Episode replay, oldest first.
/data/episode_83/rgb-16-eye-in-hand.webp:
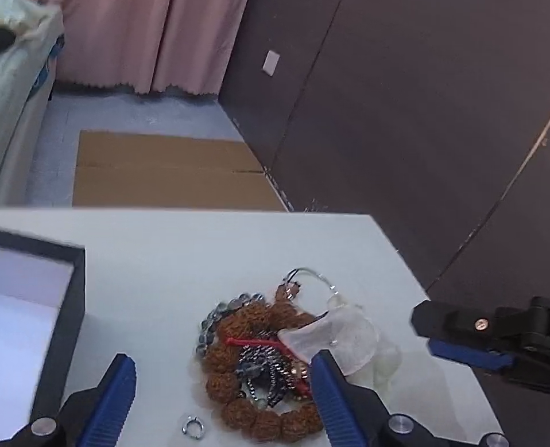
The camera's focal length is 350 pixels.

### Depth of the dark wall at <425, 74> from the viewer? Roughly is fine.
Approx. 734 mm.

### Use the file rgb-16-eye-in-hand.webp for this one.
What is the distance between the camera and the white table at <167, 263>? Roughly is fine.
Approx. 261 mm.

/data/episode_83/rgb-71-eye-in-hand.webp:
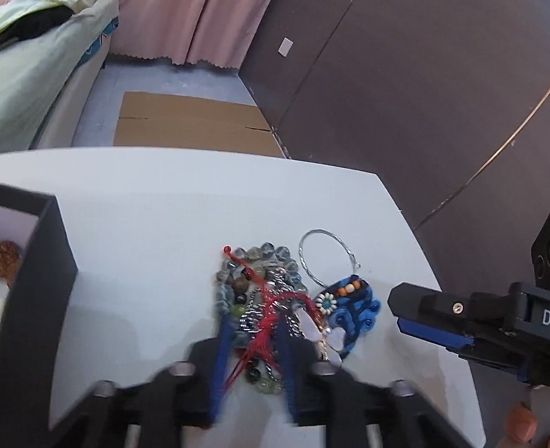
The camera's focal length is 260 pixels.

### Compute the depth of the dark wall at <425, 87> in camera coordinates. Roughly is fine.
Approx. 565 mm.

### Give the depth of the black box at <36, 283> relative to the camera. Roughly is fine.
Approx. 63 mm.

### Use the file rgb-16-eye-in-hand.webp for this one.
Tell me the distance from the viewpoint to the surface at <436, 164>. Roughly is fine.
Approx. 727 mm.

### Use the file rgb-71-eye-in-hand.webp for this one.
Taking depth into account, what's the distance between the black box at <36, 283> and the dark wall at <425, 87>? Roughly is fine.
Approx. 816 mm.

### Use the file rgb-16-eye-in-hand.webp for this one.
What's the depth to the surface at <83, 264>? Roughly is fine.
Approx. 168 mm.

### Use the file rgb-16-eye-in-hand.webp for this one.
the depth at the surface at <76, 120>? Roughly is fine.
Approx. 1236 mm.

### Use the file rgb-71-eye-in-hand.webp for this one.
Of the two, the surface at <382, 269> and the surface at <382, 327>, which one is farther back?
The surface at <382, 269>.

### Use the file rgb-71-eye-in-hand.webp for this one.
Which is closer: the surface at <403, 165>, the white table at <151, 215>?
The white table at <151, 215>.

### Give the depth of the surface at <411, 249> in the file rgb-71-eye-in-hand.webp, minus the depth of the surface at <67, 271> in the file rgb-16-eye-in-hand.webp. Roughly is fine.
95 mm.

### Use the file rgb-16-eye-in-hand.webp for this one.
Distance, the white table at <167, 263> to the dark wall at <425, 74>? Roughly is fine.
Approx. 760 mm.

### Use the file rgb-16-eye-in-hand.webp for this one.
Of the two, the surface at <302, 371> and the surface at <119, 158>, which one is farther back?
The surface at <119, 158>.

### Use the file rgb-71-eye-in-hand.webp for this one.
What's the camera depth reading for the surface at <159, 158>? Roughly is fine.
Approx. 188 mm.

